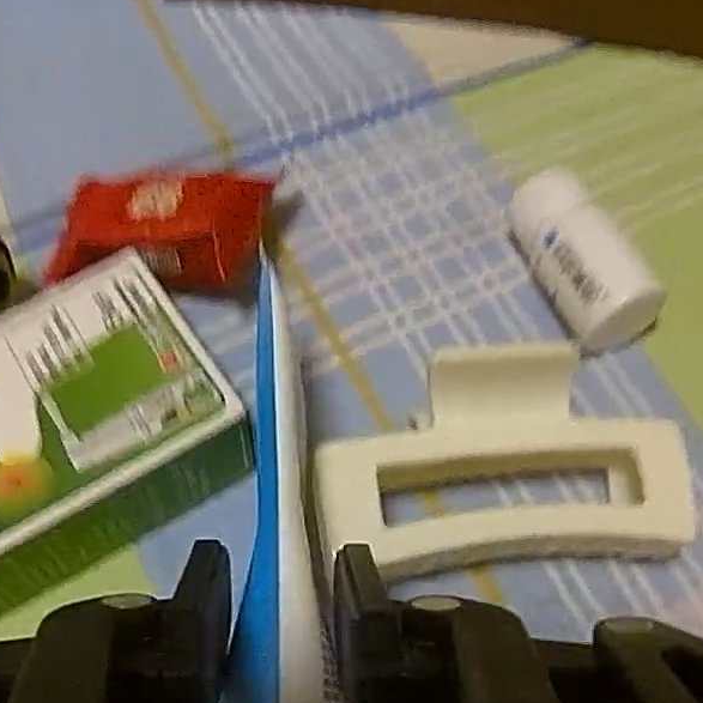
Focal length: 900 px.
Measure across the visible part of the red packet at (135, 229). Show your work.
Physical span ≈ 5.5 cm
Edge pixels: (64, 228), (260, 231)
Span in pixels = √((260 − 64)² + (231 − 228)²) = 196 px
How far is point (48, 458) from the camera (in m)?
0.191
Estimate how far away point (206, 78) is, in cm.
29.1
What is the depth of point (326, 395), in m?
0.233
